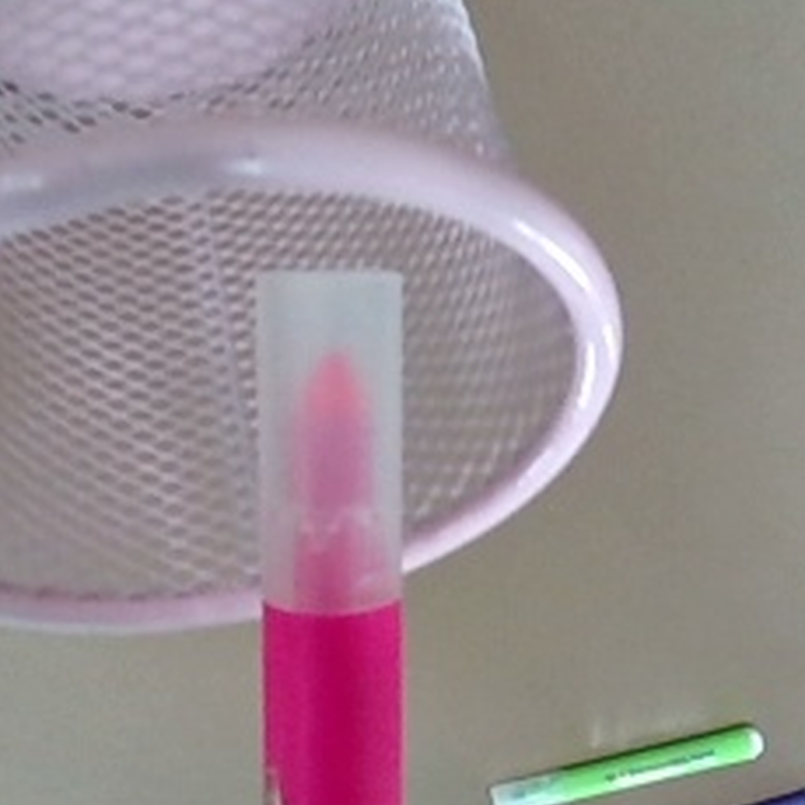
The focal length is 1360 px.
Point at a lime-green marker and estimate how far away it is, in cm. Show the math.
Location: (736, 743)
Endpoints: (495, 801), (761, 738)
Size in pixels = √((761 - 495)² + (801 - 738)²) = 273 px
Real size ≈ 12.9 cm
Distance from the camera = focal length · real size / size in pixels = 1360 · 12.9 / 273 = 64.3 cm
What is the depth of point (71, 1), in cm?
11.6
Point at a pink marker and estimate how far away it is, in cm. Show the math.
Location: (323, 323)
Endpoints: (267, 784), (400, 784)
Size in pixels = 400 - 267 = 133 px
Real size ≈ 1.4 cm
Distance from the camera = focal length · real size / size in pixels = 1360 · 1.4 / 133 = 14.3 cm
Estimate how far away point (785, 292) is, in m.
0.32
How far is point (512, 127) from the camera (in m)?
0.25
